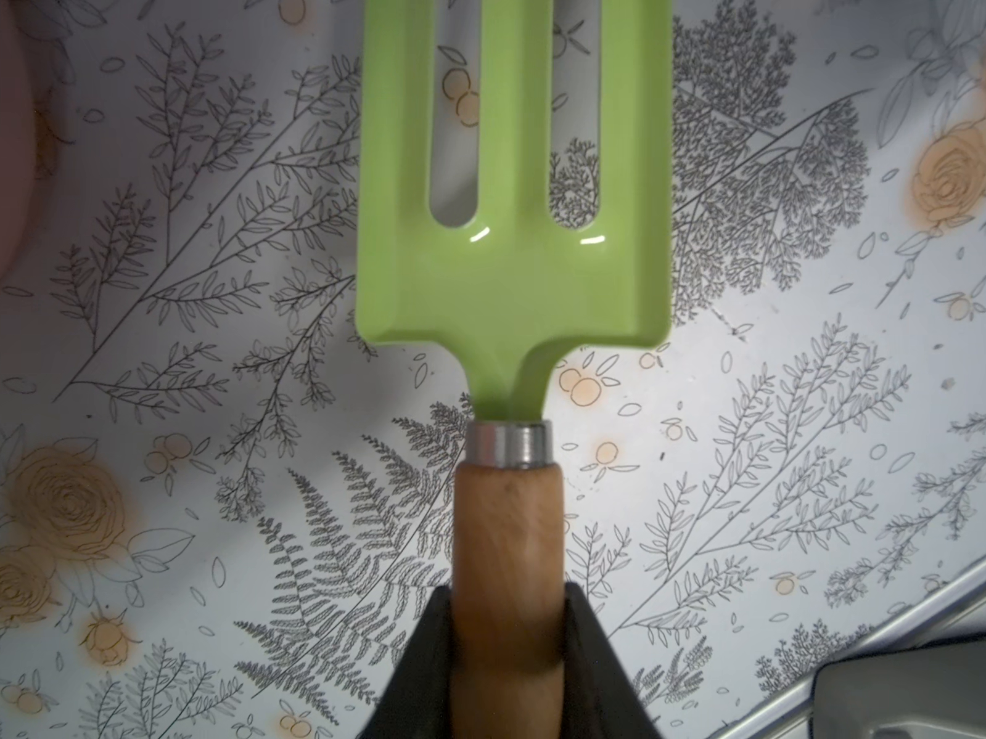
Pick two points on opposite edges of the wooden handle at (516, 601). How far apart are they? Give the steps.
Physical size ≈ 2.1 cm
Opposite edges: (451, 601), (563, 601)
Size in the image = 563 - 451 = 112 px
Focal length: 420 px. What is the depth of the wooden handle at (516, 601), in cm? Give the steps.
Distance = focal length × physical size / size in the image = 420 × 2.1 / 112 = 7.9 cm
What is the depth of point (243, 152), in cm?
13.2
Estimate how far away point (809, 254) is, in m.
0.146
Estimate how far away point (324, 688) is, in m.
0.175
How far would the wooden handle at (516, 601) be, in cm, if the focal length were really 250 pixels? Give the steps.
Distance = focal length × physical size / size in the image = 250 × 2.1 / 112 = 4.7 cm
